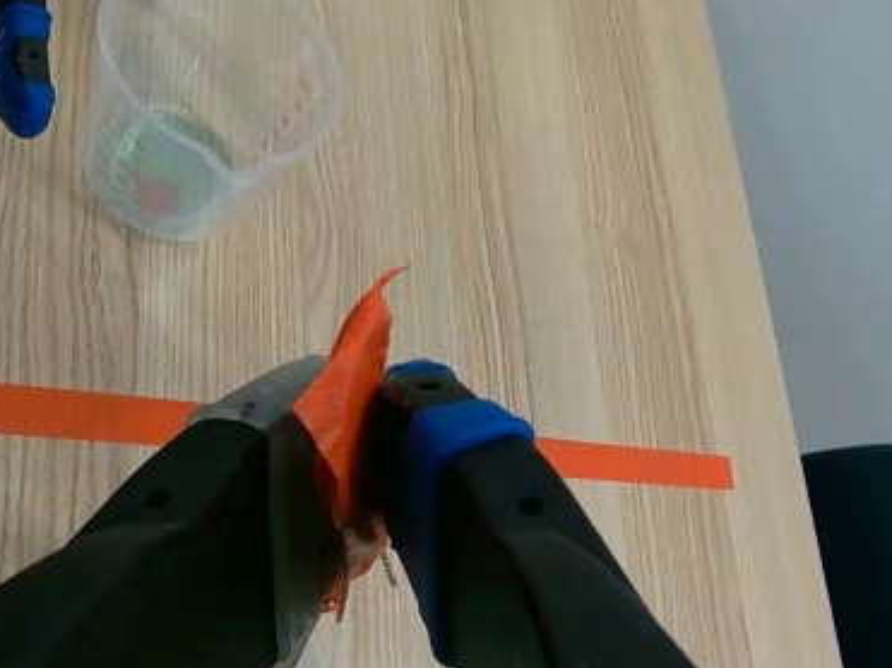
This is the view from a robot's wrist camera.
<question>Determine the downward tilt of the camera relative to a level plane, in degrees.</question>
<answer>~52°.</answer>
